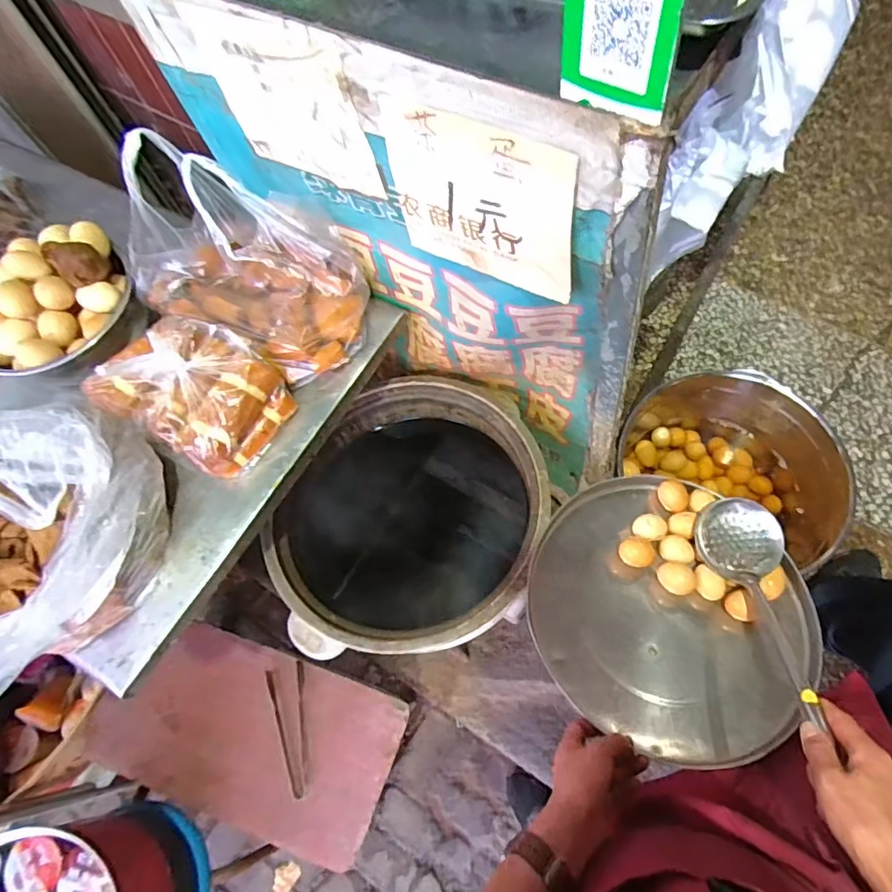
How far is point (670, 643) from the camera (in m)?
0.695
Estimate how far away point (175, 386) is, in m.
0.648
